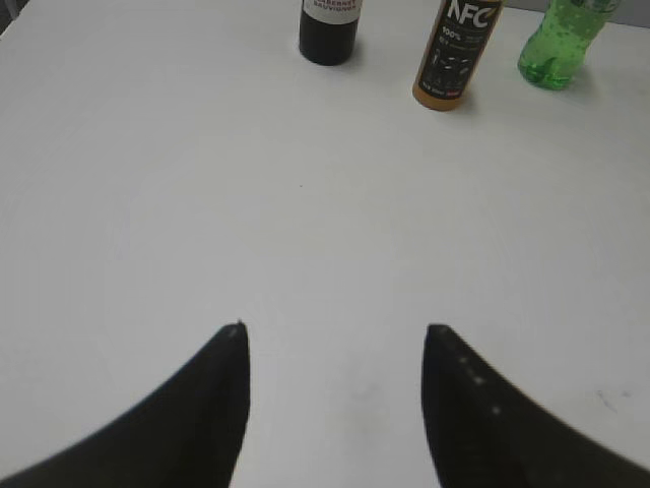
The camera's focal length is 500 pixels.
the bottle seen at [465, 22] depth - 437 mm
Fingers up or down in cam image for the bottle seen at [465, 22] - up
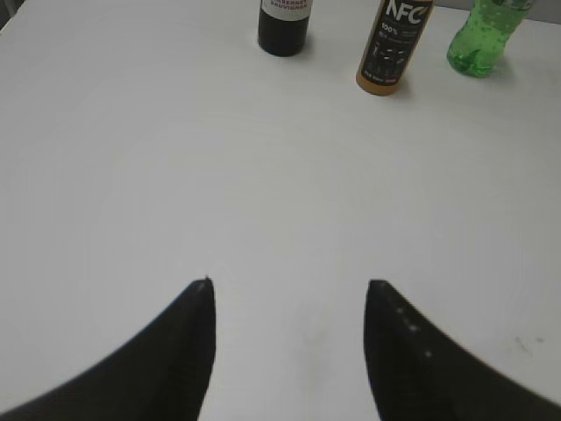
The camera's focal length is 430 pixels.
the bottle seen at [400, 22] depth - 439 mm
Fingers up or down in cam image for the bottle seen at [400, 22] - up
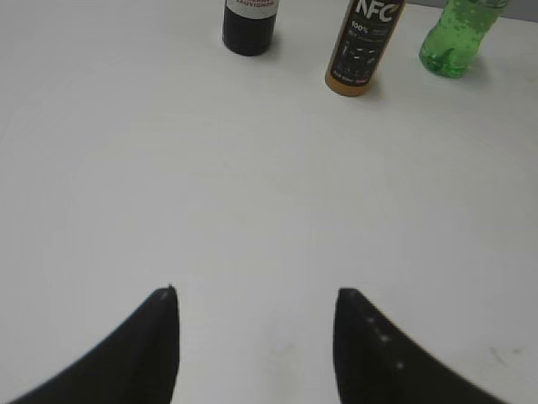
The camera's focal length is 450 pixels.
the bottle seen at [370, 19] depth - 439 mm
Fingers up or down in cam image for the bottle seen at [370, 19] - up
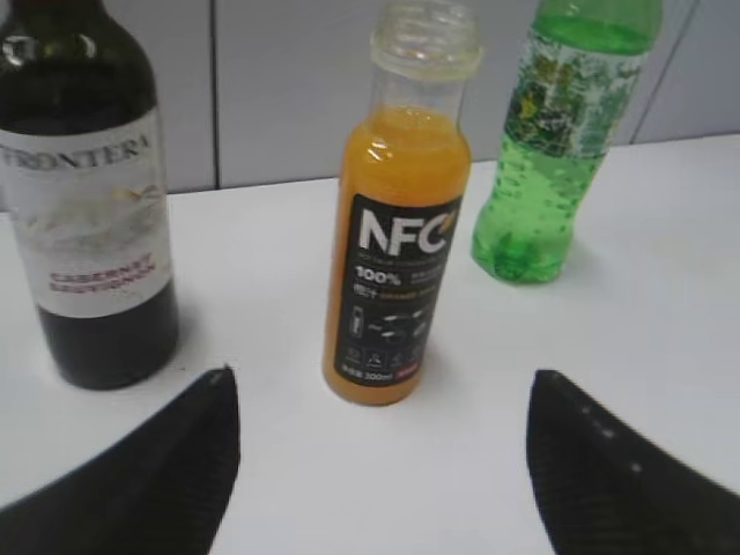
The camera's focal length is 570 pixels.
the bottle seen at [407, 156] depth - 211 mm
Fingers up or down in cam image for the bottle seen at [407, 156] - up
